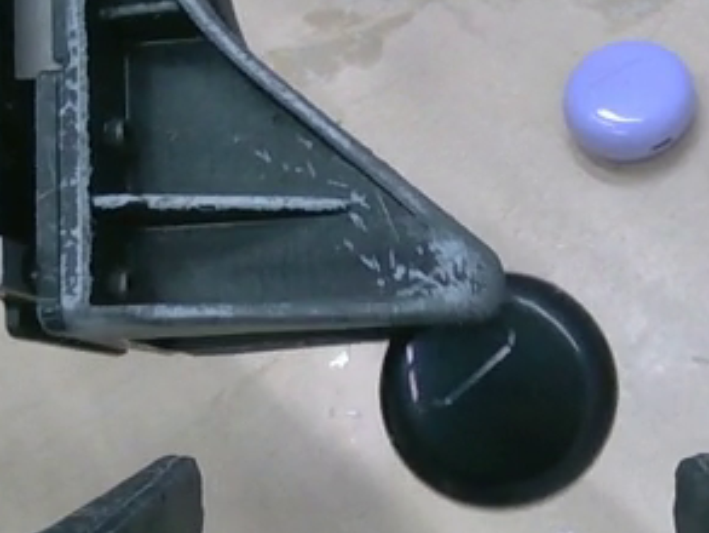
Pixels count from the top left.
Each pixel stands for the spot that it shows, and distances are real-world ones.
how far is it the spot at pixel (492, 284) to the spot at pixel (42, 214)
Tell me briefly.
Roughly 0.09 m in a straight line.

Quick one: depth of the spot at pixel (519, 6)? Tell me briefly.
About 0.42 m.

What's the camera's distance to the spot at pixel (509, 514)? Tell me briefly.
Around 0.31 m.

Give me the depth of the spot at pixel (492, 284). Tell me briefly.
About 0.18 m from the camera.

